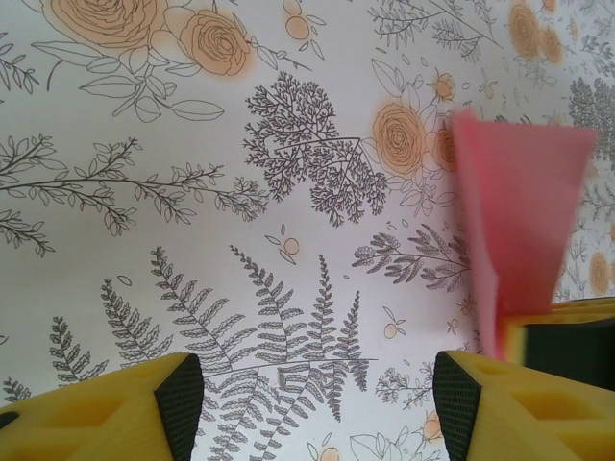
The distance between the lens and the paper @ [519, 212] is 23.0 centimetres.
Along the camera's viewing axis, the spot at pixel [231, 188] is 15.3 centimetres out.
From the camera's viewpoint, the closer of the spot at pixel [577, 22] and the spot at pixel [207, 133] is the spot at pixel [207, 133].
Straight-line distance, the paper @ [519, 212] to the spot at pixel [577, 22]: 23.5 centimetres.
